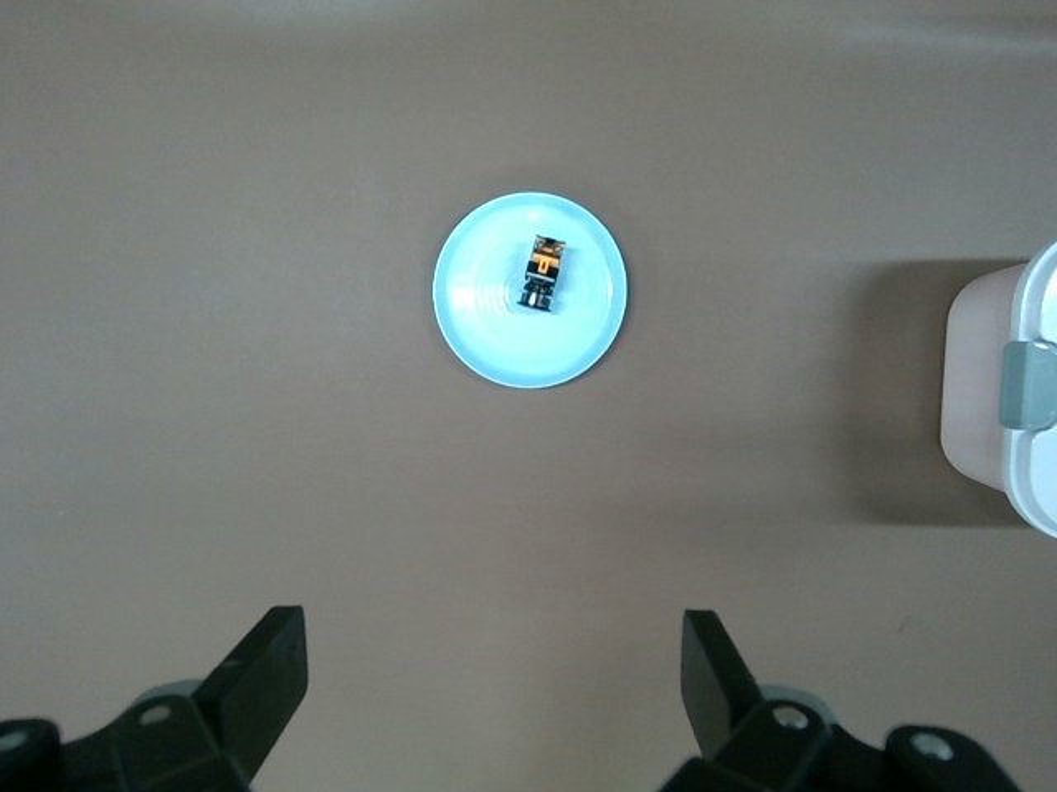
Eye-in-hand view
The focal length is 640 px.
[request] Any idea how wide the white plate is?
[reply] I'd estimate 7.3 in.
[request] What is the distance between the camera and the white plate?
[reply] The camera is 24.6 in from the white plate.
